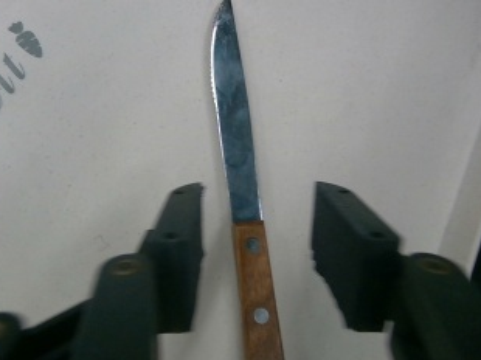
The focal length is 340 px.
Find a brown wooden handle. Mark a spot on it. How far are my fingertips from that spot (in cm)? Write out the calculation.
Where the fingertips would meet: pixel (260, 208), depth ≈ 11.4 cm
Brown wooden handle: pixel (261, 335), depth ≈ 10.6 cm
Ahead = object depth - fingertip depth = 10.6 - 11.4 = -0.8 cm
Right of the fingertips ≈ 0.0 cm
Down from the fingertips ≈ 4.0 cm
Distance = sqrt(ahead^2 + right^2 + down^2) = sqrt((-0.8)^2 + 0.0^2 + 4.0^2) = 4.1 cm
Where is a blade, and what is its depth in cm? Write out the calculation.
Pixel: (227, 76)
Edges: (217, 113), (248, 109)
Span in pixels = sqrt((248 - 217)^2 + (113 - 109)^2) = 31 px
Real span ≈ 1.4 cm
Distance = focal length * real span / span in pixels = 340 * 1.4 / 31 = 15.4 cm
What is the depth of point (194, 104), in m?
0.153
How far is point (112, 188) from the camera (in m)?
0.142
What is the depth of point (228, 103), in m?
0.152
